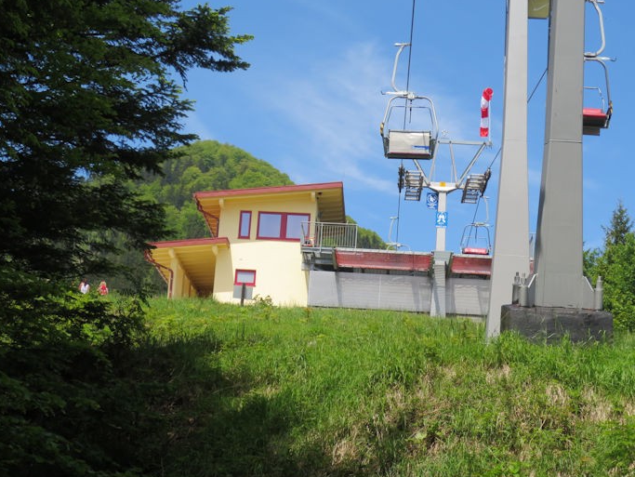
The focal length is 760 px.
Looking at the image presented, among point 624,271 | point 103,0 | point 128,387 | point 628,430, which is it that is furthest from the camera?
point 624,271

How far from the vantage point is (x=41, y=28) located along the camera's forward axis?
7170 mm

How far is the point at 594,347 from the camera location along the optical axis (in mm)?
9948

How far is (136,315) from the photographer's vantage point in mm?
9867

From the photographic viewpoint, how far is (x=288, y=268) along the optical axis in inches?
1222

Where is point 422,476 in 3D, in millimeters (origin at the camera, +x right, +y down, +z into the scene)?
(1039, 2353, 7503)

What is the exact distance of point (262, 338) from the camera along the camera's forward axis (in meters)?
12.1

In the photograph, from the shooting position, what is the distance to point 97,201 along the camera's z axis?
8981 mm

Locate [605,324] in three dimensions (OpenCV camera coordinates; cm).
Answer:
(399, 118, 1041)

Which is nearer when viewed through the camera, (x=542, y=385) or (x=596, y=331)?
(x=542, y=385)

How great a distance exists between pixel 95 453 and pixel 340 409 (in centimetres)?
298

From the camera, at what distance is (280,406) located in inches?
355

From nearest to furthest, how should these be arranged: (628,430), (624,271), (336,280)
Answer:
(628,430)
(336,280)
(624,271)

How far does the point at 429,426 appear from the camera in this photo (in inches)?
325

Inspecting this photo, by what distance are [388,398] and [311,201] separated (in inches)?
897

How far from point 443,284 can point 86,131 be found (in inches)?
779

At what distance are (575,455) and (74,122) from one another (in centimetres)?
596

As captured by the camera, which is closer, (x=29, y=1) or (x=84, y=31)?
(x=29, y=1)

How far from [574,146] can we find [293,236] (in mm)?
20679

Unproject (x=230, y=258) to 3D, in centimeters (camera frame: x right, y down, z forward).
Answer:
(-359, 80, 3129)

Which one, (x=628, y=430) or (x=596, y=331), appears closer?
(x=628, y=430)

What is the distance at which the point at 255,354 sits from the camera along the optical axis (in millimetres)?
10985

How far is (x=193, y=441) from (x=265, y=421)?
82 cm
